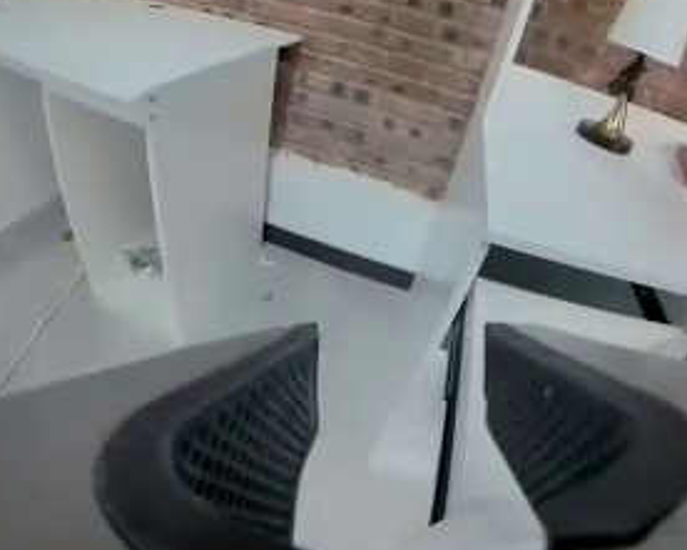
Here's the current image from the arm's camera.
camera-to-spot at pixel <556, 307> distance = 47.7 cm
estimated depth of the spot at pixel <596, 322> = 46.1 cm
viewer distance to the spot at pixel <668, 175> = 58.2 cm
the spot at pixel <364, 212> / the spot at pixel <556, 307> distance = 82.1 cm
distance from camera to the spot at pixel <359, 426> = 104.4 cm
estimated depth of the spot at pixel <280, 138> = 115.1 cm
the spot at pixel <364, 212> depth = 122.6 cm
